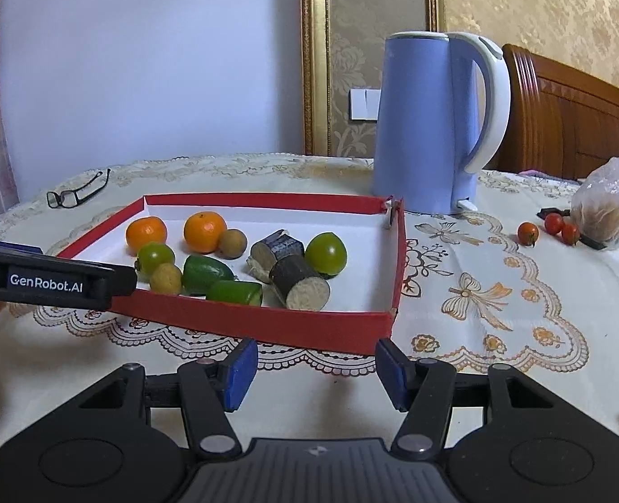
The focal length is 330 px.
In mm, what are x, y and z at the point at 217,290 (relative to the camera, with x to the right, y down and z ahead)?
(-61, 25, 214)

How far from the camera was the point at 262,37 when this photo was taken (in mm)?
845

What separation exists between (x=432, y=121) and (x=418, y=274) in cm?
19.6

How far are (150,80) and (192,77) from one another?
14.4cm

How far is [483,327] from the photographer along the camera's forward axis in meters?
0.213

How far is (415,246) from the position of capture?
0.321 metres

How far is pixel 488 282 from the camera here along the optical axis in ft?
0.860

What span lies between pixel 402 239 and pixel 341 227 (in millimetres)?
96

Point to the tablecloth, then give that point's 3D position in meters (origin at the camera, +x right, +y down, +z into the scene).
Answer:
(500, 324), at (0.141, 0.053, 0.215)

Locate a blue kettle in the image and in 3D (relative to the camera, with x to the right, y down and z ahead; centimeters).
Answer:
(419, 122), at (12.8, -15.3, 36.1)

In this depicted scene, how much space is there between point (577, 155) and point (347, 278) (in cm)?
110.0

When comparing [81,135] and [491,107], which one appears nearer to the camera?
[491,107]

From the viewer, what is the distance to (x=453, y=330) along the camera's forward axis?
0.699 ft

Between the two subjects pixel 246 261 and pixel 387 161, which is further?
pixel 387 161

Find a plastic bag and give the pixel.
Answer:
[612, 207]

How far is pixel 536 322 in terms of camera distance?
0.693 feet

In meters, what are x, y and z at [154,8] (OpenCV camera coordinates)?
(-0.493, -0.772, 0.771)

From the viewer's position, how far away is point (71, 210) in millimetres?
488

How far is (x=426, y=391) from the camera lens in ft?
0.242

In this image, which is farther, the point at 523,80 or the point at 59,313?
the point at 523,80
